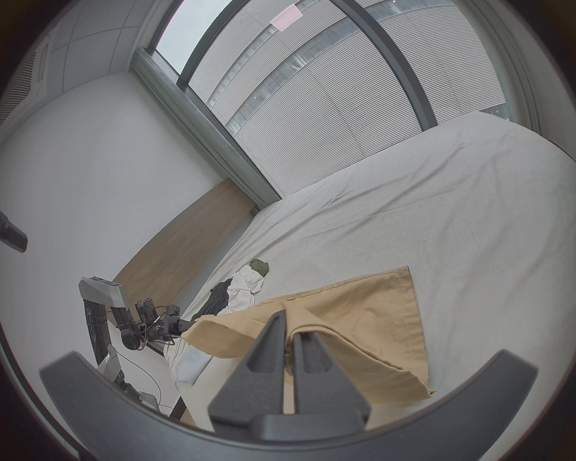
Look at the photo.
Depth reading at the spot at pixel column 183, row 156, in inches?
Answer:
46.5 inches
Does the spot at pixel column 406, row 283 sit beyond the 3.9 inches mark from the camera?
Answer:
Yes
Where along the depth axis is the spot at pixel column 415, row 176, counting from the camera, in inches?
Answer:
17.2 inches
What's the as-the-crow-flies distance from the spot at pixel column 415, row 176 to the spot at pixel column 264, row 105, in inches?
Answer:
46.2 inches
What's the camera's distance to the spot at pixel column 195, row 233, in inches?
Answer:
42.2 inches
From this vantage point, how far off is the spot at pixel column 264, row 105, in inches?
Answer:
40.0 inches
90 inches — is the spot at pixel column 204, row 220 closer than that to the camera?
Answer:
Yes
